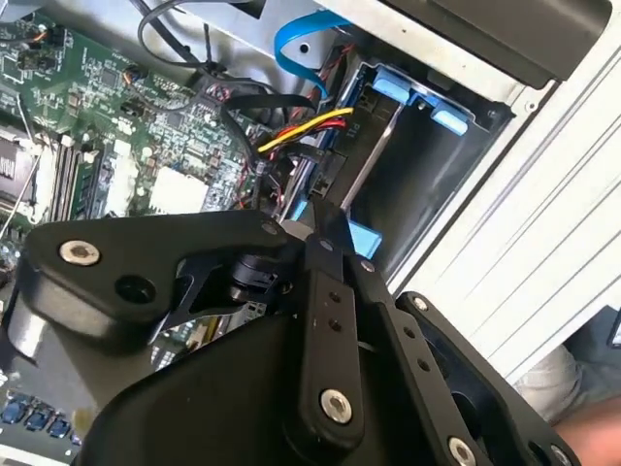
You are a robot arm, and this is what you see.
**what depth is the disk located at (374, 160) at
Measure in meters.**
0.198 m

**distance from camera to pixel (134, 116) in meters?**
0.323 m

**What is the distance between pixel (316, 289) and the disk located at (374, 160), measured point to point in meters?**
0.123 m

